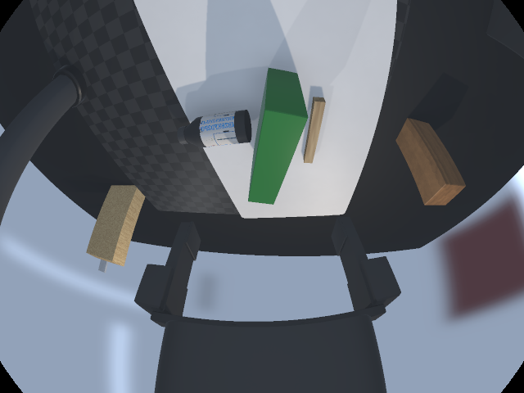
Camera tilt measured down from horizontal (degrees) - 32 deg
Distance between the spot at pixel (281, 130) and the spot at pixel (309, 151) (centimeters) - 16.7 centimetres
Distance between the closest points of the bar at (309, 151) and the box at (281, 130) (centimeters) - 3.2 centimetres
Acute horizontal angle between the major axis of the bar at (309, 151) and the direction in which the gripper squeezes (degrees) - 89 deg
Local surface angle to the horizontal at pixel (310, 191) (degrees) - 0 deg
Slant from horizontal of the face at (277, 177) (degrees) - 0 deg
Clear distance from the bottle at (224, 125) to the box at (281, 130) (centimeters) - 0.7 centimetres
